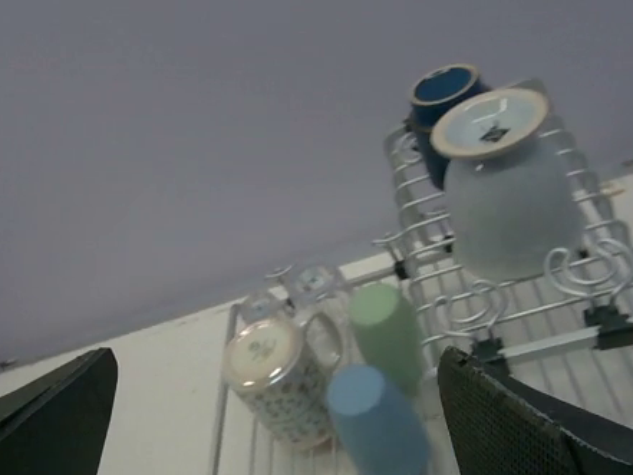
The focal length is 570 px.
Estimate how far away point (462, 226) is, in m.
0.357
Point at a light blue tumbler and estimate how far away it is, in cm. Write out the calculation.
Pixel: (376, 422)
Edges: (344, 444), (411, 406)
Size in the image = √((411 − 344)² + (444 − 406)²) = 77 px
Actual size ≈ 6.7 cm
Distance from the camera = focal length × actual size / size in the image = 570 × 6.7 / 77 = 49.6 cm
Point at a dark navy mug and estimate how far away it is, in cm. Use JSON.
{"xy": [449, 85], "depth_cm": 40.9}
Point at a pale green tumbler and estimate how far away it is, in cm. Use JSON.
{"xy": [383, 322], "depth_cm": 51.7}
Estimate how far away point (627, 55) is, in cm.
64.2
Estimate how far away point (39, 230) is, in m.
0.867
